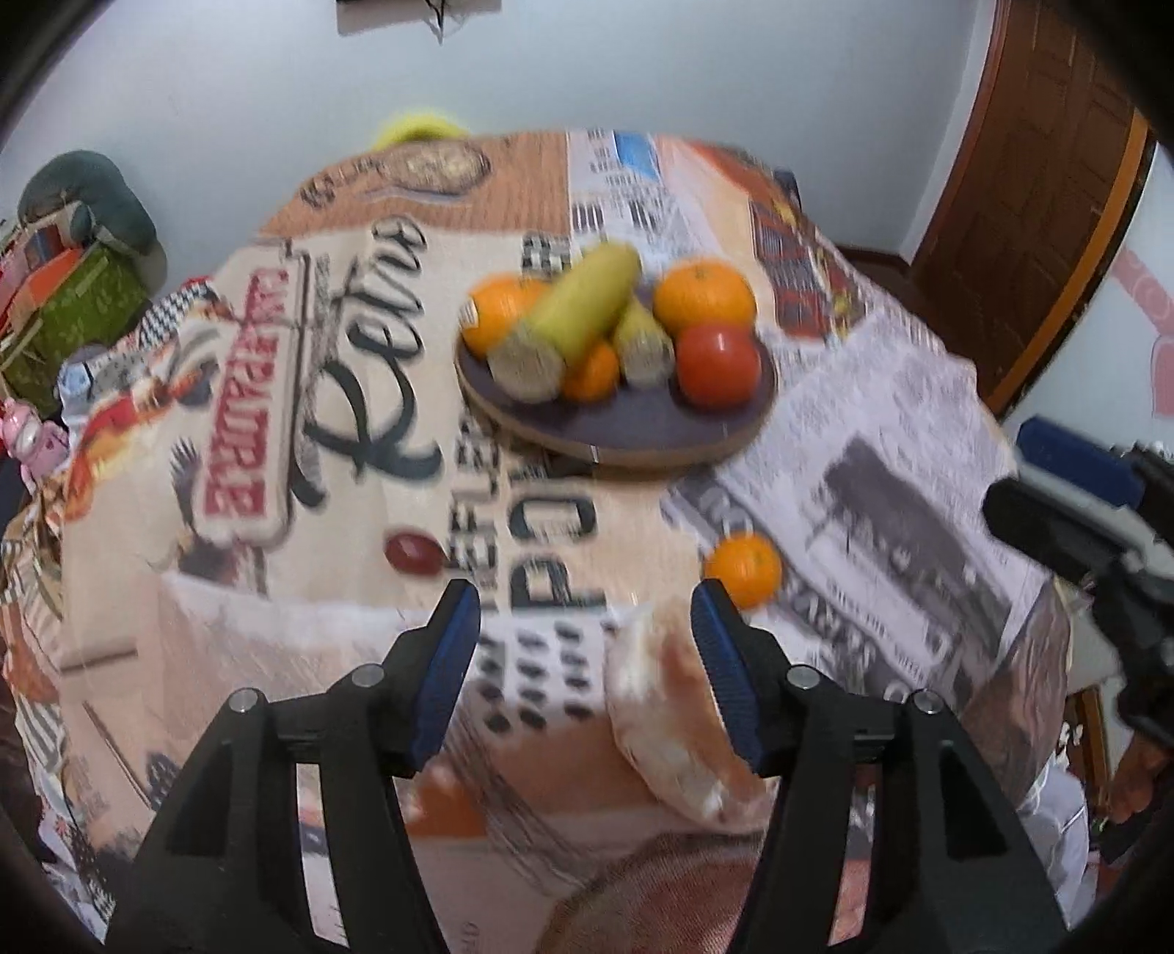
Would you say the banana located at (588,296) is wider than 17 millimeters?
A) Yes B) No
A)
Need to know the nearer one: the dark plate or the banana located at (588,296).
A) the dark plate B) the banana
B)
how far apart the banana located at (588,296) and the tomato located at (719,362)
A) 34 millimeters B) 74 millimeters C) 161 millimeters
B)
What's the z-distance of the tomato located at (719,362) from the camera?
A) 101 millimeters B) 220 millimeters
B)
